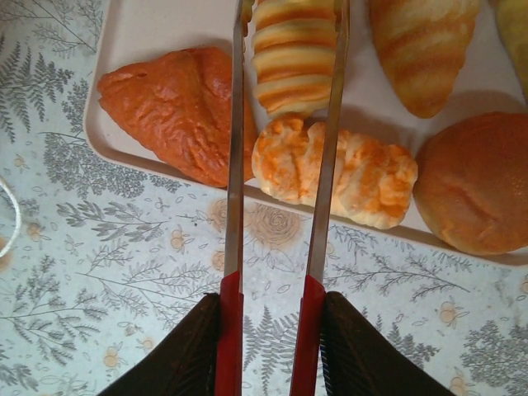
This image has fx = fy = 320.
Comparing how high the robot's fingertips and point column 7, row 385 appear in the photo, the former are higher.
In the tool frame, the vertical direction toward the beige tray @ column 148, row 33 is up.
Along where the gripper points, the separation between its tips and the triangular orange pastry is 16 centimetres.
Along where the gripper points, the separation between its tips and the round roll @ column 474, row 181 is 11 centimetres.
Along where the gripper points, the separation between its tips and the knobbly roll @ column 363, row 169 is 12 centimetres.
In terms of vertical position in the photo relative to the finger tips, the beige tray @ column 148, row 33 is further up.
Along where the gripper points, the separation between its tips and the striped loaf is 17 centimetres.
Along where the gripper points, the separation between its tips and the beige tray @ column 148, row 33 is 24 centimetres.
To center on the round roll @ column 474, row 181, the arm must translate right.
